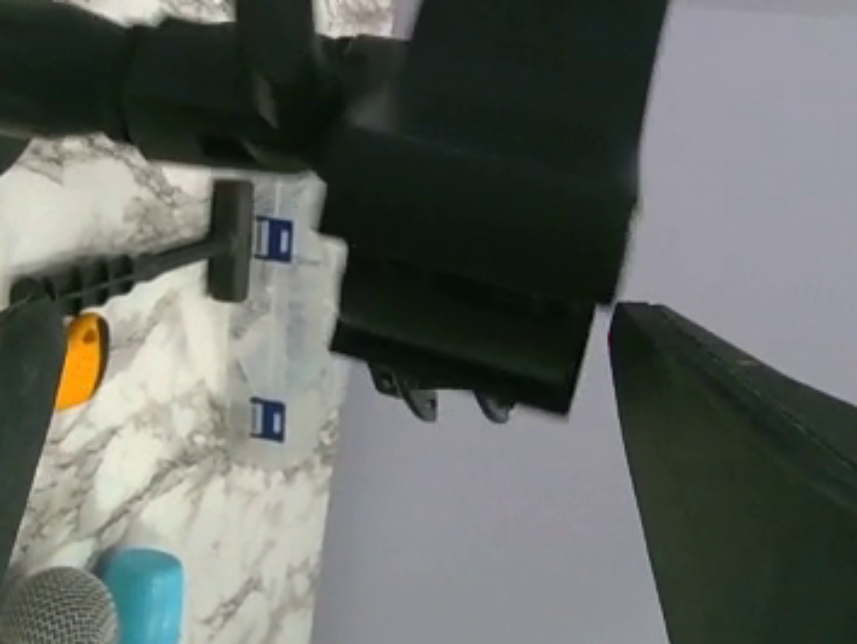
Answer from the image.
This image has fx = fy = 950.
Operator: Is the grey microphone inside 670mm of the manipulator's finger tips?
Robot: Yes
